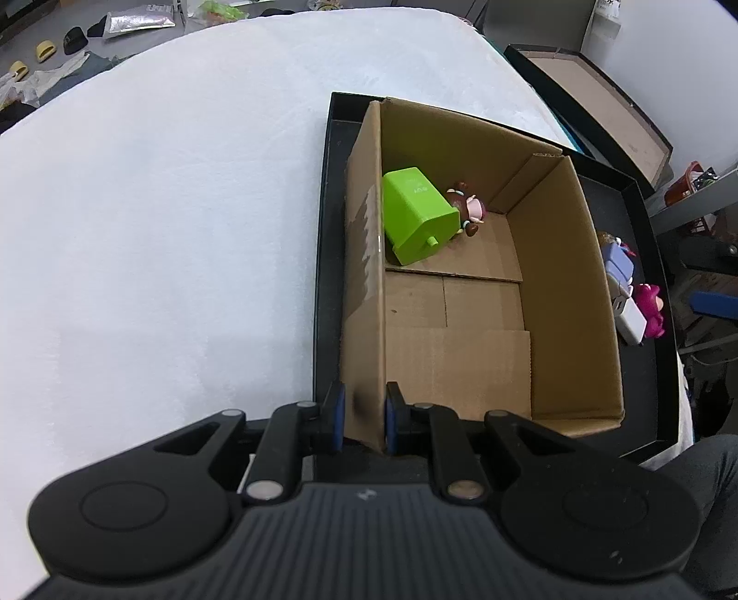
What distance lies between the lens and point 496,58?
39.6 cm

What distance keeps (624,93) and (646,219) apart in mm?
567

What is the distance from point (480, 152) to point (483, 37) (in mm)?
414

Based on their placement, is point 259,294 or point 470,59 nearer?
point 259,294

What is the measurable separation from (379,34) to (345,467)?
0.508 metres

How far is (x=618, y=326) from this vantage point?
30.1cm

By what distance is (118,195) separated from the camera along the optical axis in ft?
0.763

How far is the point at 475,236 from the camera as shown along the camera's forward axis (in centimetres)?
28.0

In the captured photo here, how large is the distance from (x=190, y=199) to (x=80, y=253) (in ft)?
0.360

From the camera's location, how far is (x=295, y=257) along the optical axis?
0.832 feet

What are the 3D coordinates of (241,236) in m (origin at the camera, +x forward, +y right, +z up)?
(0.249, -0.095, 0.056)

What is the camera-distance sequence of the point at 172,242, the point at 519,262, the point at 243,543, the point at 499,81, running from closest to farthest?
the point at 243,543
the point at 172,242
the point at 519,262
the point at 499,81

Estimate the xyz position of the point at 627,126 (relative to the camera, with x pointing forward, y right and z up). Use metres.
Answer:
(0.524, 0.593, 0.411)

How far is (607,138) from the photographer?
0.401m

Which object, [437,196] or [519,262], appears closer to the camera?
[437,196]

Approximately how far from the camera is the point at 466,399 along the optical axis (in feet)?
0.778

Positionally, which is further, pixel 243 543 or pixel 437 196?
pixel 437 196

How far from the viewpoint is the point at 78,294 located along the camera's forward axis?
0.668 ft

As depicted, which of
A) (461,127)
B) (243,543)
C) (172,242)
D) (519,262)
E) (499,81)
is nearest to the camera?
(243,543)

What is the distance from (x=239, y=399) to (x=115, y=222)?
183 mm

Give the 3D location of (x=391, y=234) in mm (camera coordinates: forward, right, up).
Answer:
(230, 18, 50)

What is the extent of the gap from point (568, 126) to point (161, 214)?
0.596 meters

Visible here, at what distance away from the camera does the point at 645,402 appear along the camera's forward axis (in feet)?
0.970
